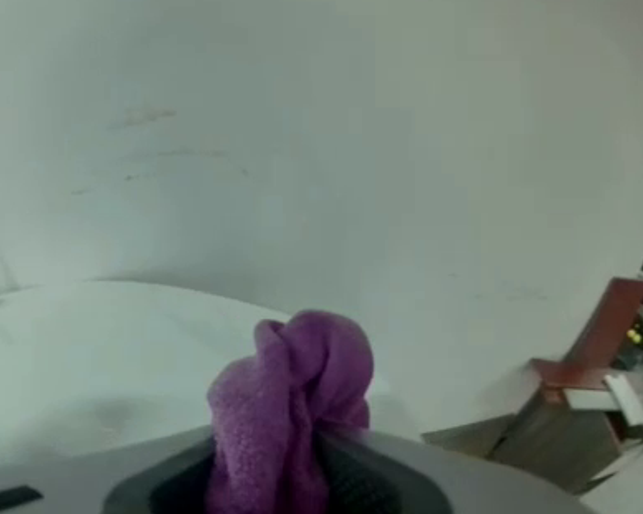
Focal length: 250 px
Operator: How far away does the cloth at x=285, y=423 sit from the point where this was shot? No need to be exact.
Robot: 3 in
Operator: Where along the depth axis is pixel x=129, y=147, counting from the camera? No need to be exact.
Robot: 12 in
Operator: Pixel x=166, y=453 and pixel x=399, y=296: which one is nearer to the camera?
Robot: pixel x=166, y=453
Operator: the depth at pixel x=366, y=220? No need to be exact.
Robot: 16 in
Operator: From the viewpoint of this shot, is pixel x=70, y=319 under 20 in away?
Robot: yep
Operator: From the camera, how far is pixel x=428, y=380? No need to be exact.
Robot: 24 in
